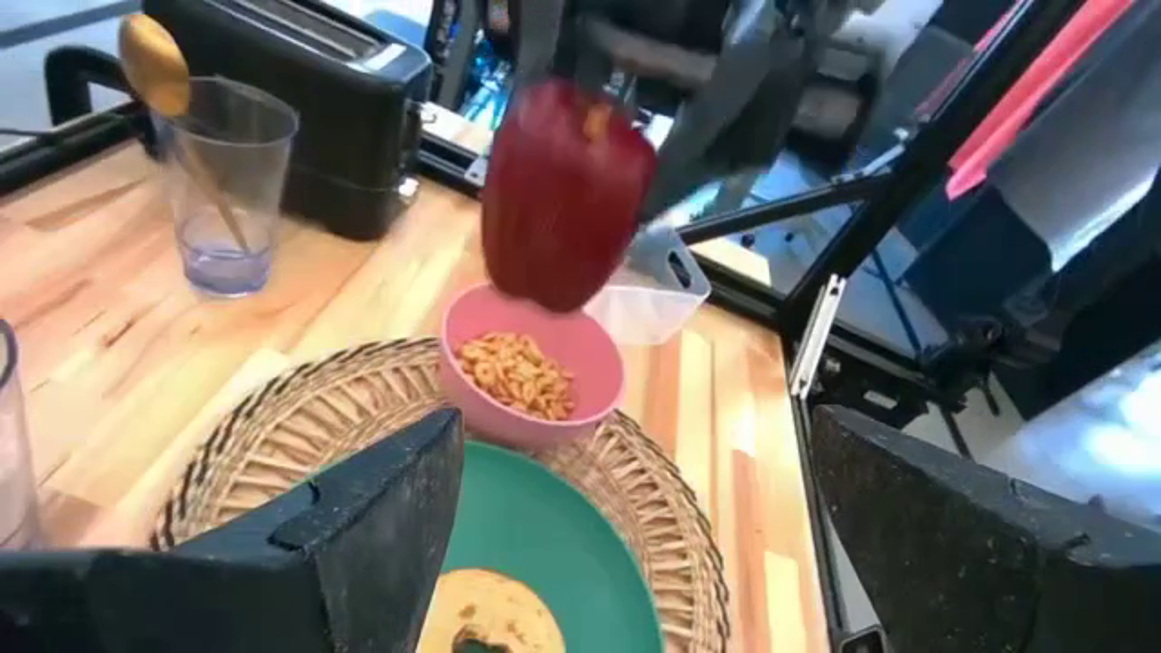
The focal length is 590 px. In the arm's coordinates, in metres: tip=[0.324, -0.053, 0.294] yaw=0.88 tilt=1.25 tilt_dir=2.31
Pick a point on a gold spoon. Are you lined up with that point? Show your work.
Gold spoon: pixel (156, 66)
Where the gripper would land if it went straight down: below the image
Gap right in the image: about -0.229 m
Gap up in the image: about 0.275 m
Image right, in the arm's axes = (cos(yaw), sin(yaw)) = (cos(0.88), sin(0.88)) = (0.637, 0.771)
Image up, in the arm's axes = (-sin(yaw), cos(yaw)) = (-0.771, 0.637)
Move = gap right * image right + gap up * image up = -0.229 * (0.637, 0.771) + 0.275 * (-0.771, 0.637) = (-0.358, -0.001) m
Goal = tip + move = (0.324, -0.053) + (-0.358, -0.001) = (-0.034, -0.054) m
Distance to move = sqrt((-0.358)^2 + (-0.001)^2) = 0.358 m
Lined up (within 0.02 m)? 0.358 >= 0.02, so no
